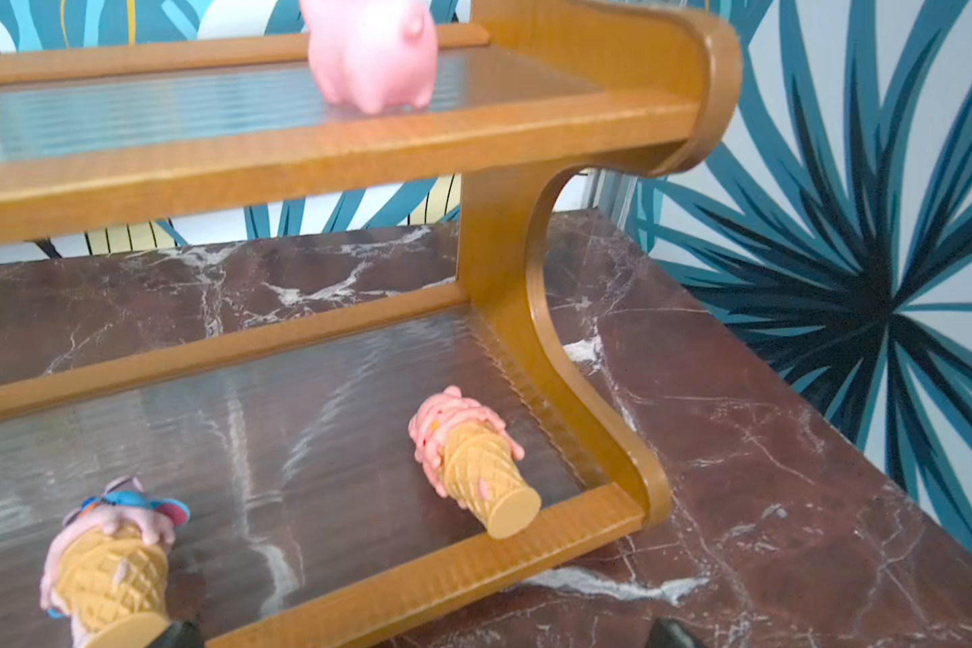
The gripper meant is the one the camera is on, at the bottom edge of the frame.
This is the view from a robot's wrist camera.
Depth estimate for the piglet @ (371, 56), please. Report lengths in inches. Format: JSON
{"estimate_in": 4.8}
how much do i slide the jaws over and up or down so they're lined up on the piglet @ (371, 56)
Report lengths in inches. Format: JSON Count right and up as positive.
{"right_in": -0.6, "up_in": 4.2}
